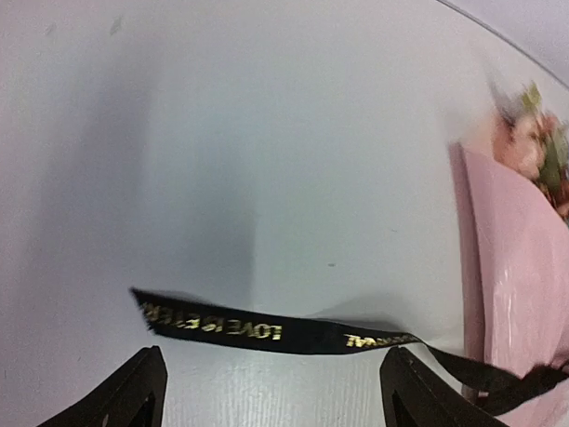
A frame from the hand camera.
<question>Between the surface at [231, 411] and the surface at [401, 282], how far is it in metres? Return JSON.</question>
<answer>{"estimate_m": 0.161}</answer>
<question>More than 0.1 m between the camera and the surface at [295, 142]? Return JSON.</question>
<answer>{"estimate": true}</answer>
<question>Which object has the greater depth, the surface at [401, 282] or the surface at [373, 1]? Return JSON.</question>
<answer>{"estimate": "surface at [373, 1]"}</answer>
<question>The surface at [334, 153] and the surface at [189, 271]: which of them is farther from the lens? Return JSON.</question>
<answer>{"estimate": "surface at [334, 153]"}</answer>
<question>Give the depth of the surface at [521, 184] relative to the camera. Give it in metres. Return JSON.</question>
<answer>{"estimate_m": 0.233}</answer>
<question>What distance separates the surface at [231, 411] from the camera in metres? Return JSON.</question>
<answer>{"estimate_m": 0.182}</answer>
